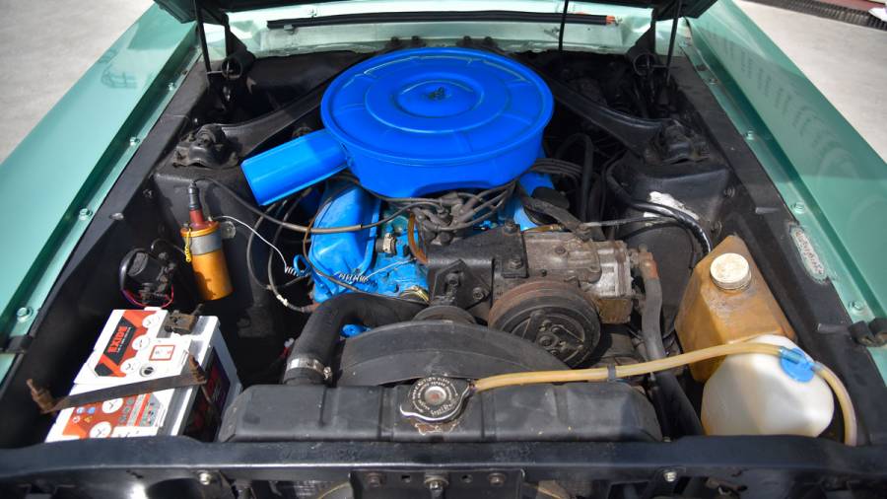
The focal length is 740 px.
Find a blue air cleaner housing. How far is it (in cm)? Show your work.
Position in the image: (417, 125)
Edges: (242, 164), (550, 99)
Span in pixels = √((550 − 242)² + (164 − 99)²) = 315 px
Actual span ≈ 46.9 cm
Distance from the camera = focal length × actual span / span in pixels = 740 × 46.9 / 315 = 110.2 cm
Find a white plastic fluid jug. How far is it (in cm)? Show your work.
Position in the image: (766, 395)
Edges: (703, 394), (831, 396)
Span in pixels = √((831 − 703)² + (396 − 394)²) = 128 px
Actual span ≈ 15.4 cm
Distance from the camera = focal length × actual span / span in pixels = 740 × 15.4 / 128 = 89.0 cm
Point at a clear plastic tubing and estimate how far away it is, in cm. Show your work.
Position in the image: (678, 363)
Edges: (477, 381), (844, 387)
Span in pixels = √((844 − 477)² + (387 − 381)²) = 367 px
Actual span ≈ 42.3 cm
Distance from the camera = focal length × actual span / span in pixels = 740 × 42.3 / 367 = 85.3 cm
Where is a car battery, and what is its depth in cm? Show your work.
Position in the image: (149, 362)
Edges: (50, 429), (230, 356)
Span in pixels = √((230 − 50)² + (429 − 356)²) = 194 px
Actual span ≈ 24.6 cm
Distance from the camera = focal length × actual span / span in pixels = 740 × 24.6 / 194 = 93.8 cm
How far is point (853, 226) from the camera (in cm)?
103.0
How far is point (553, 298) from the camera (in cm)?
97.7
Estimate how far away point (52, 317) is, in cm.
94.4
